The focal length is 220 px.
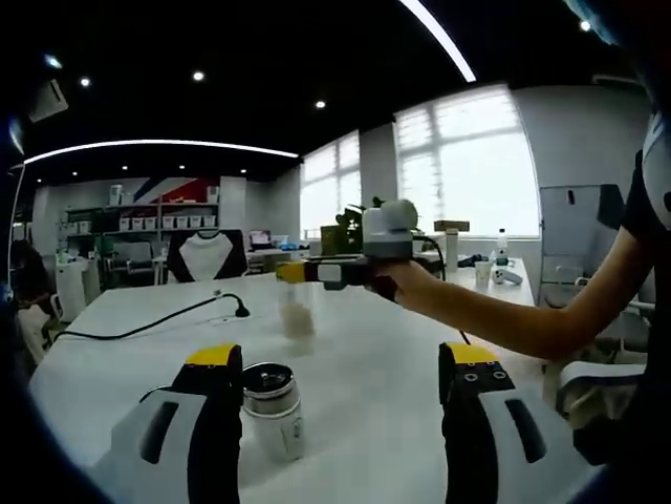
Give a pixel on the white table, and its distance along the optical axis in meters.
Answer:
(367, 368), 0.284 meters

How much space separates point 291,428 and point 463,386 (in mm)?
129

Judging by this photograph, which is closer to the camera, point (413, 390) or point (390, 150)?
point (413, 390)

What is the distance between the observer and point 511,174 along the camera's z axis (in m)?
1.660

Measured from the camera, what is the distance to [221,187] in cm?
445.8

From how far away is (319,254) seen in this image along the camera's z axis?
2.188m

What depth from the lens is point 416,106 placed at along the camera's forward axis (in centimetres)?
235.5

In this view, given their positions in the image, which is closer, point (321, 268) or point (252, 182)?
point (321, 268)

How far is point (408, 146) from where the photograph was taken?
2.549 metres

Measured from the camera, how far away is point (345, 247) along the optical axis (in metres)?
1.053

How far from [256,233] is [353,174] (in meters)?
1.761

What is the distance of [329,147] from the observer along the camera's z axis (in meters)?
3.681

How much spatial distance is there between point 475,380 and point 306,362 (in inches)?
11.23

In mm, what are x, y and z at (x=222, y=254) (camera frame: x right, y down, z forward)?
(-639, 26, 1055)

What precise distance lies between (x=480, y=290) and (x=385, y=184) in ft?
7.868

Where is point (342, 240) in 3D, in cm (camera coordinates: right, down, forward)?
(0.0, -4.3, 108.4)

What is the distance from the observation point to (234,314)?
497 millimetres

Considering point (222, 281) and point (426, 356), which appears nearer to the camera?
point (426, 356)
